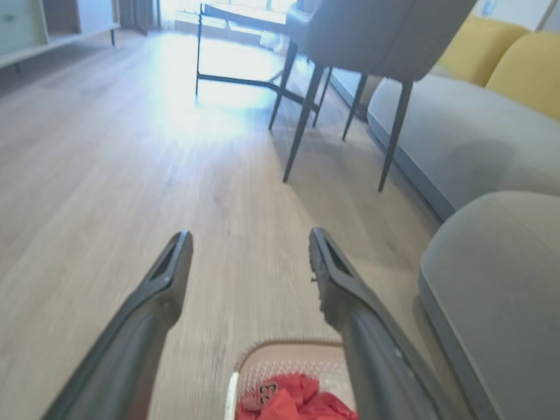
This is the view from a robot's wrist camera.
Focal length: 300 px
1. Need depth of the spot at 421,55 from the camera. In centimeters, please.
89 cm
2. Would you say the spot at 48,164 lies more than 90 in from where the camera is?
no
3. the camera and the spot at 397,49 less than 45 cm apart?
no
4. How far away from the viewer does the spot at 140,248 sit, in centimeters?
74 cm
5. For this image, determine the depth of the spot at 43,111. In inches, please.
49 in
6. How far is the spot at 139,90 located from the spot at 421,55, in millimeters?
1445 mm
